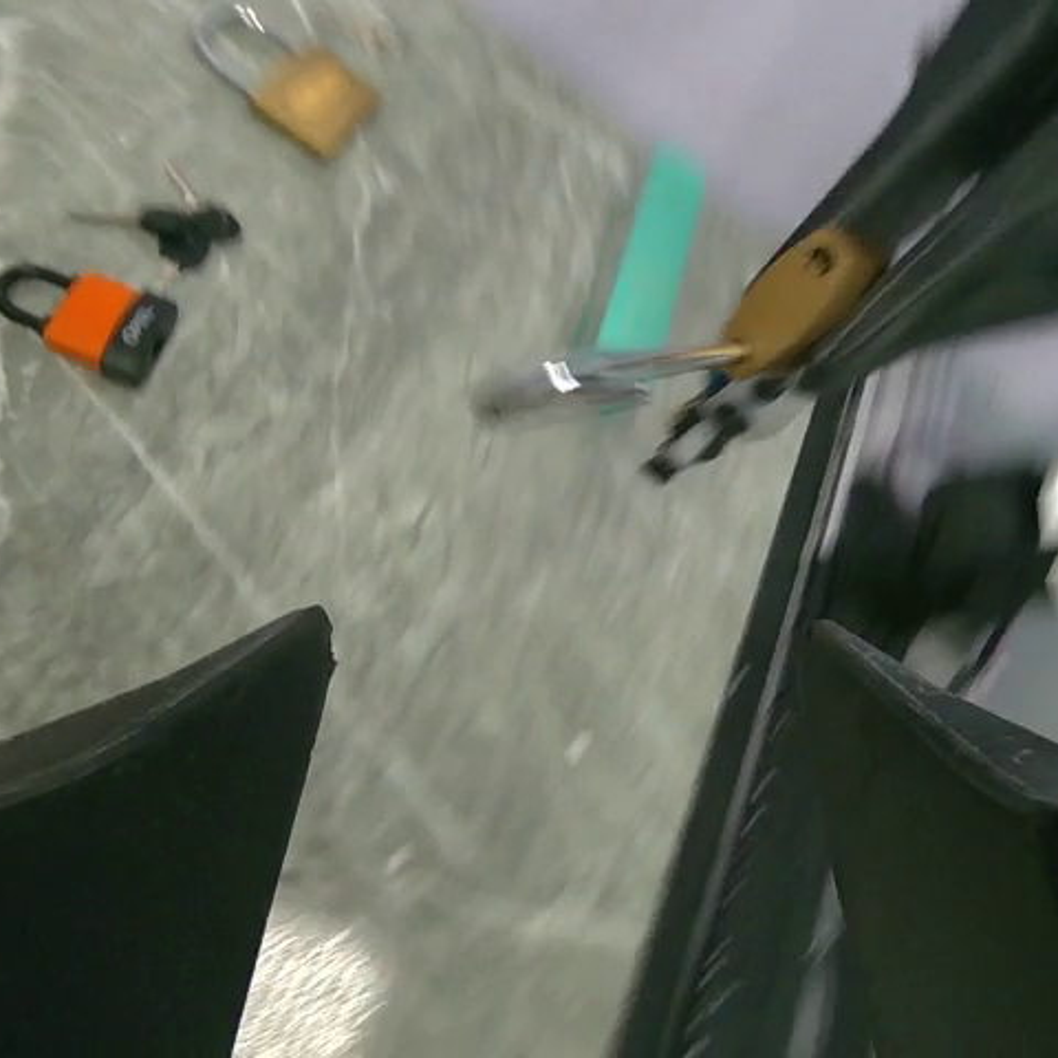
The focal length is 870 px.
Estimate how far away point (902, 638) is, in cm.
56.0
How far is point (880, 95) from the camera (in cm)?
59.6
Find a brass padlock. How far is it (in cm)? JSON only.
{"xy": [314, 98], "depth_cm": 49.6}
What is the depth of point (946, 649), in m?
0.566
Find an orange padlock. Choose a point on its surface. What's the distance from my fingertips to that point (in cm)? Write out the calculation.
Where the fingertips would meet: at (562, 637), depth ≈ 14.9 cm
Orange padlock: at (106, 325), depth ≈ 38.9 cm
Ahead = object depth - fingertip depth = 38.9 - 14.9 = 24.0 cm
Right of the fingertips ≈ -21.7 cm
Down from the fingertips ≈ -11.3 cm
Straight-line distance = sqrt(ahead^2 + right^2 + down^2) = sqrt(24.0^2 + (-21.7)^2 + (-11.3)^2) = 34.3 cm
